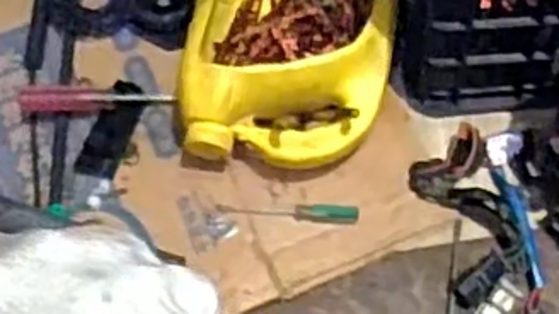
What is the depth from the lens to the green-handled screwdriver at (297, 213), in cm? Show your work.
Edges: (218, 211), (359, 211)
True size parallel to the image plane: about 12.2 cm
Size in the image = 359 - 218 = 141 px
Focal length: about 960 px
Depth = focal length * true size / size in the image = 960 * 12.2 / 141 = 83.1 cm
